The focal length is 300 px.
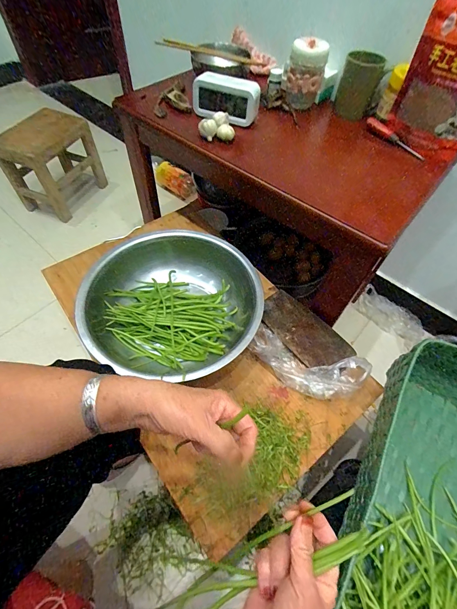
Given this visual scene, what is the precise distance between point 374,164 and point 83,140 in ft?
3.251

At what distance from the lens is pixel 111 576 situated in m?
0.600

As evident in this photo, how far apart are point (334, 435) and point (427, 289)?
590mm

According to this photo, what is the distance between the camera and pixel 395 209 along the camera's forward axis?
65.5 centimetres

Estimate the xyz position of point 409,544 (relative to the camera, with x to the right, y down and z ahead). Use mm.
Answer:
(270, 358, 452)

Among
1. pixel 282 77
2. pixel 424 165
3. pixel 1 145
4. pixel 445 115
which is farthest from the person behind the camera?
pixel 1 145

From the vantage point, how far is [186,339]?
0.589 m

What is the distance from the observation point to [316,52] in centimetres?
58.5

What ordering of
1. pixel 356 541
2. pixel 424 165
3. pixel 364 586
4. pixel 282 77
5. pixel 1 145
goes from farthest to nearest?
pixel 1 145
pixel 282 77
pixel 424 165
pixel 364 586
pixel 356 541

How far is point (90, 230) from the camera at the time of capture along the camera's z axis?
1.153m

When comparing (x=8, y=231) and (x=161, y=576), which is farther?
(x=8, y=231)

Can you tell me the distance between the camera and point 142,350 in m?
0.591

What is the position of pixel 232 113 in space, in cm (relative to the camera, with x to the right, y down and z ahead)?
(0.9, -39.9, 63.3)

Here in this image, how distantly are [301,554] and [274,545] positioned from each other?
3.2cm

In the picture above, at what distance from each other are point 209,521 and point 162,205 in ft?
3.826

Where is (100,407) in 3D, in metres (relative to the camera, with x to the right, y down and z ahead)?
(-0.122, 0.099, 0.291)

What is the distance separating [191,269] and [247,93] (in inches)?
14.04

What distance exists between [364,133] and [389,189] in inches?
5.08

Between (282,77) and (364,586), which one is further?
(282,77)

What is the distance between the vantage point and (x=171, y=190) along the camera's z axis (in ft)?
4.184

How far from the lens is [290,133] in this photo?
66.4 cm

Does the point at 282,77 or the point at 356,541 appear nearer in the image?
the point at 356,541

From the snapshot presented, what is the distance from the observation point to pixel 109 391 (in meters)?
0.293
